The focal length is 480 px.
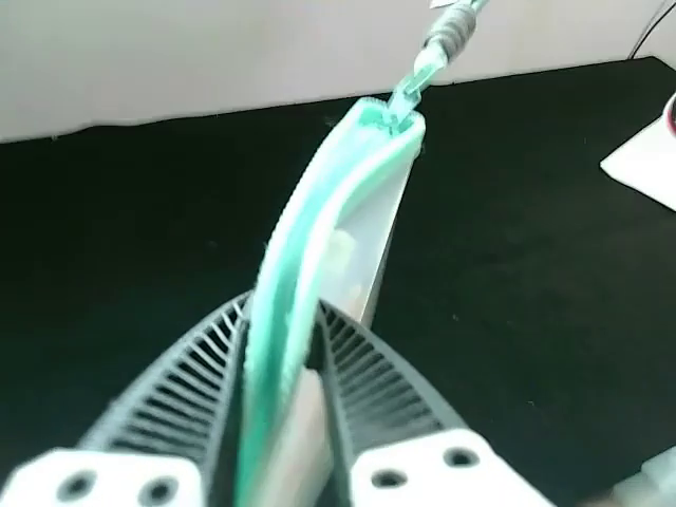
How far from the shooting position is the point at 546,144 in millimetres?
578

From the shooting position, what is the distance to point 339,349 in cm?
11.0

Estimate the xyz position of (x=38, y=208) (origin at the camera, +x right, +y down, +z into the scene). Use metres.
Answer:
(-0.305, -0.041, 0.512)

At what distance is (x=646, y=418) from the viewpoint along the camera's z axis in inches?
12.54

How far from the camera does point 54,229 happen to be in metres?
0.50

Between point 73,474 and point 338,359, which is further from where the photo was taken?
point 338,359

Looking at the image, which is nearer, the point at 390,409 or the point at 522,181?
the point at 390,409

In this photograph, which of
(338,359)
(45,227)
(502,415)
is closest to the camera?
(338,359)

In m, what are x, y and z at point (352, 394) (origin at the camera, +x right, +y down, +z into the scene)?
(0.005, 0.029, 0.095)

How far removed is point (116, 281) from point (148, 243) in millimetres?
50

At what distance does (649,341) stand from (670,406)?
5.2 cm

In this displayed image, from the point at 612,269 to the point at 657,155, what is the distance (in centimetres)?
16.8

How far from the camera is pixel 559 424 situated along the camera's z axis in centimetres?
34.0

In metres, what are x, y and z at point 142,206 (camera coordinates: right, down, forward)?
(-0.202, -0.045, 0.527)

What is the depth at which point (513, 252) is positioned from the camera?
1.556 ft

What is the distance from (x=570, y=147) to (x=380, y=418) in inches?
22.00

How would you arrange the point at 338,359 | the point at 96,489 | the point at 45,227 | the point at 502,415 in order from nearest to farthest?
the point at 96,489 → the point at 338,359 → the point at 502,415 → the point at 45,227

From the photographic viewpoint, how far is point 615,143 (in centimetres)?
53.0

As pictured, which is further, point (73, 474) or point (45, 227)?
point (45, 227)

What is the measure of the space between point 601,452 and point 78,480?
0.34 m

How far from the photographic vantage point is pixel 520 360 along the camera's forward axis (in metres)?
0.39

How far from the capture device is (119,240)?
1.657 ft

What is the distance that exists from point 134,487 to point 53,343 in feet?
1.46
